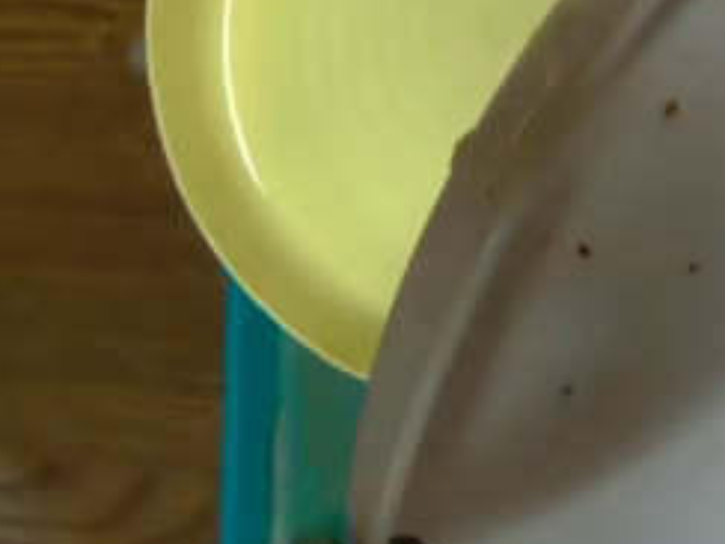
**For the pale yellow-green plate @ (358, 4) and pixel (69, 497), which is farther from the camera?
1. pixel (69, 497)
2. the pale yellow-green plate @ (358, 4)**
1.

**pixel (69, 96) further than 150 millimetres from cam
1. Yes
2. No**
1.

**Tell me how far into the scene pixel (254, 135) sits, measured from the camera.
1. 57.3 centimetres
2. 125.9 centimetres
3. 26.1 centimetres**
3.

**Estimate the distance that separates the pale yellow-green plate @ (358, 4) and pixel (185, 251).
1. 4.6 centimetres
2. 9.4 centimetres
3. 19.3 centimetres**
2.

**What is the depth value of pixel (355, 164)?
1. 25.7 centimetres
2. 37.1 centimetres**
1.

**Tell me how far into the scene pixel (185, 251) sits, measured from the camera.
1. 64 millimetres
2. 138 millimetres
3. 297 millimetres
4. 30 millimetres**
3.

